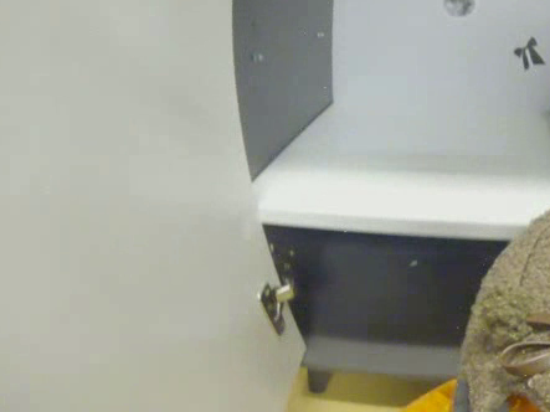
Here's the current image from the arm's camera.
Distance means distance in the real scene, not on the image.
The spot at pixel (517, 45) and the spot at pixel (527, 27) are 2.7 centimeters apart.
The spot at pixel (527, 27) has a depth from the camera of 33.4 centimeters.
Measured from the camera, the farther of the spot at pixel (204, 161) and the spot at pixel (282, 317) is the spot at pixel (282, 317).
The spot at pixel (378, 154) appears at a camera distance of 35.4 centimeters.
The distance between the camera and the spot at pixel (404, 123) comes out to 41.3 centimeters.
Of the spot at pixel (191, 372) and the spot at pixel (517, 45), nearest the camera position is the spot at pixel (191, 372).
Going straight from the spot at pixel (404, 123) to the spot at pixel (378, 154) covers 9.0 centimeters.
